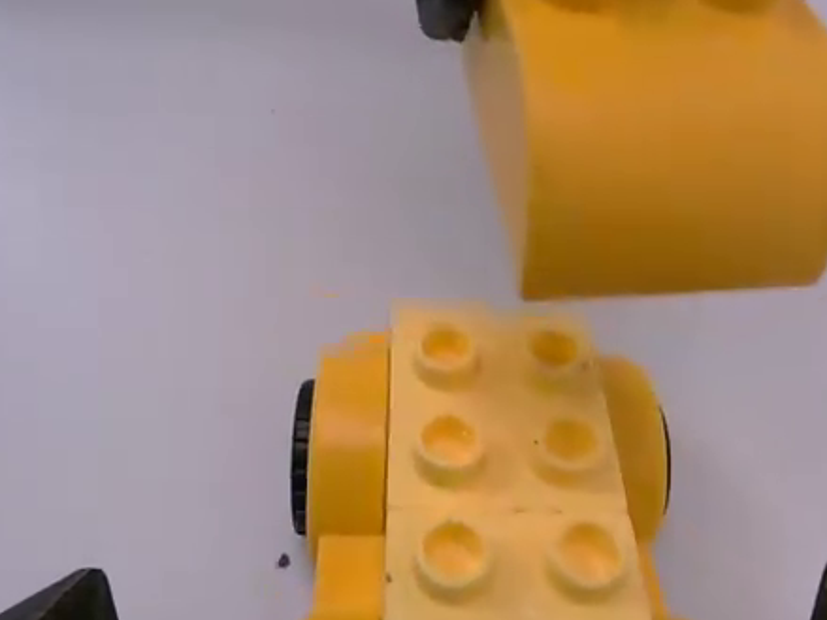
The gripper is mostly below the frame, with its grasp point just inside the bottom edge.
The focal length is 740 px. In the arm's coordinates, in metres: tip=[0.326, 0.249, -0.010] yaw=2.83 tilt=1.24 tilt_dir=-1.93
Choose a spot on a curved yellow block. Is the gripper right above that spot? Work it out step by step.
Curved yellow block: at (349, 440)
Spot straight below the gripper: (467, 607)
Offset right in the picture ≈ -0.017 m
Offset up in the picture ≈ 0.023 m
Picture right, in the arm's axes = (cos(yaw), sin(yaw)) = (cos(2.83), sin(2.83)) = (-0.952, 0.307)
Picture up, in the arm's axes = (-sin(yaw), cos(yaw)) = (-0.307, -0.952)
Move = offset right × picture right + offset up × picture up = -0.017 × (-0.952, 0.307) + 0.023 × (-0.307, -0.952) = (0.009, -0.027) m
Goal = tip + move = (0.326, 0.249) + (0.009, -0.027) = (0.335, 0.222) m
Length of the move = √(0.009² + (-0.027)²) = 0.028 m
Lined up (within 0.02 m)? 0.028 ≥ 0.02, so no
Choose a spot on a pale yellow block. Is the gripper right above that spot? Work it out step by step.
Pale yellow block: at (500, 423)
Spot straight below the gripper: (467, 607)
Offset right in the picture ≈ 0.004 m
Offset up in the picture ≈ 0.023 m
Picture right, in the arm's axes = (cos(yaw), sin(yaw)) = (cos(2.83), sin(2.83)) = (-0.952, 0.307)
Picture up, in the arm's axes = (-sin(yaw), cos(yaw)) = (-0.307, -0.952)
Move = offset right × picture right + offset up × picture up = 0.004 × (-0.952, 0.307) + 0.023 × (-0.307, -0.952) = (-0.011, -0.021) m
Goal = tip + move = (0.326, 0.249) + (-0.011, -0.021) = (0.315, 0.228) m
Length of the move = √((-0.011)² + (-0.021)²) = 0.024 m
Lined up (within 0.02 m)? 0.024 ≥ 0.02, so no
